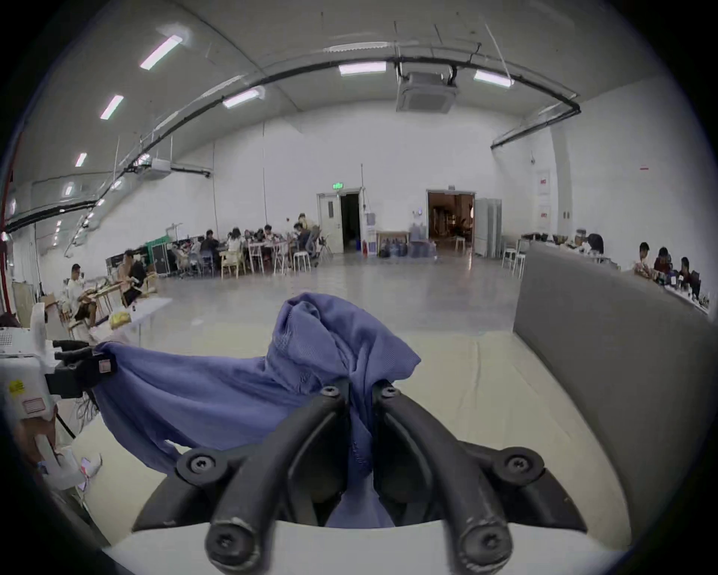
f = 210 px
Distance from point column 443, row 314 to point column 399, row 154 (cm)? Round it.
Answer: 556 centimeters
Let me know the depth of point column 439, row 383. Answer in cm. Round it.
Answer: 74 centimeters
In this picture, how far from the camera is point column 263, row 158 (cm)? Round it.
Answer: 616 centimeters
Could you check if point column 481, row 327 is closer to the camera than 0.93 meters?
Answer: nope
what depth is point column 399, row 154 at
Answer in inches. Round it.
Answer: 228 inches
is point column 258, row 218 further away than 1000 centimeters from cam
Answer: nope
